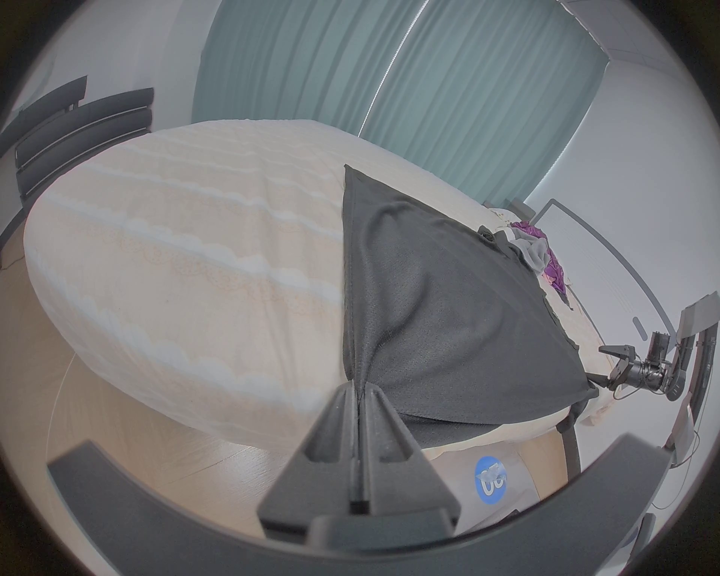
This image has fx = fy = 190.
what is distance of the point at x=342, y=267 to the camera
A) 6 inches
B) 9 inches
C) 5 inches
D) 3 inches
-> A)
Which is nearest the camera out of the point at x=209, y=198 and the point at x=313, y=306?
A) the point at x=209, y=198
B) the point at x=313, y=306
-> B)
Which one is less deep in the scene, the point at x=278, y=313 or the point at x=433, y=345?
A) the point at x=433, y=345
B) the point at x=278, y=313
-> B)
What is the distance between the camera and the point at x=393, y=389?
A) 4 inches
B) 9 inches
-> A)
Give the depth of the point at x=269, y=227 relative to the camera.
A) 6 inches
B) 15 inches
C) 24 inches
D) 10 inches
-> A)
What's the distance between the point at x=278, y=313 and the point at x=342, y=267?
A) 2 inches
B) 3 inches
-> B)
